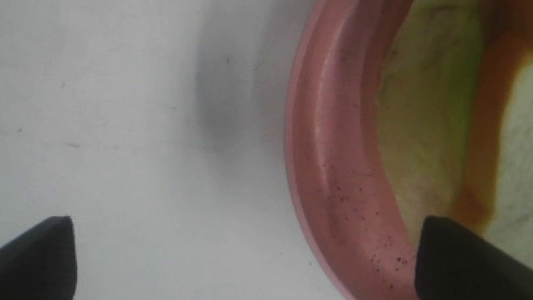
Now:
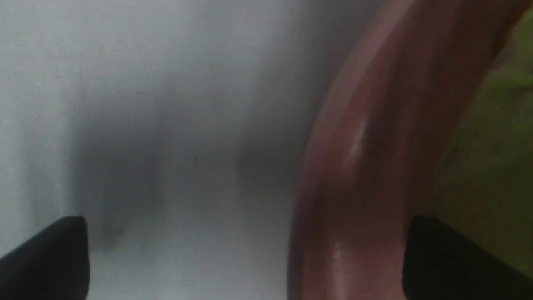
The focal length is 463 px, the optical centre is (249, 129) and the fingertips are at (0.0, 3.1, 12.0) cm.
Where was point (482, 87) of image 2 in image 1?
[411, 7]
